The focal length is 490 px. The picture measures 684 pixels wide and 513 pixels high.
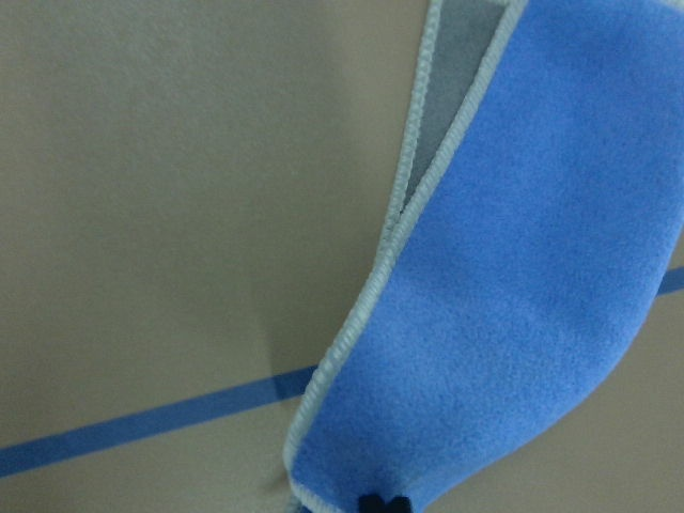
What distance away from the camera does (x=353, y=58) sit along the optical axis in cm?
19.0

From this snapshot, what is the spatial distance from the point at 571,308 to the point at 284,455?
0.120m

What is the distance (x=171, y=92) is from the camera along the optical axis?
0.178 metres

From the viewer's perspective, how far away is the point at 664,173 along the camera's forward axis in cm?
19.6

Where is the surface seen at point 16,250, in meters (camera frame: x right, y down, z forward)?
(-0.113, -0.001, 0.171)

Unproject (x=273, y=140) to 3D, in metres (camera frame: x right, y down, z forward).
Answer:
(-0.026, -0.043, 0.185)

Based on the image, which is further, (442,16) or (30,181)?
(442,16)

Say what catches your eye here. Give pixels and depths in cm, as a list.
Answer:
- towel [501,309]: 18.6 cm

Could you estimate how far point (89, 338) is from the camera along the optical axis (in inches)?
6.94

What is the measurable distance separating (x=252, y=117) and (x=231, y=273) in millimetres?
59

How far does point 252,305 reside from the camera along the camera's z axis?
0.611 feet

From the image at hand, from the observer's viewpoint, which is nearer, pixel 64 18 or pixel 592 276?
pixel 64 18

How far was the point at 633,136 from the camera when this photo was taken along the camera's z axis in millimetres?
196

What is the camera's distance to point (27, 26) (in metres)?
0.168

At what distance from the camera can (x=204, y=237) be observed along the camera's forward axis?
0.182 meters

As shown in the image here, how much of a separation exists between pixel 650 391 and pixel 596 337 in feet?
0.196

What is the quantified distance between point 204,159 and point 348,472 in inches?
4.81
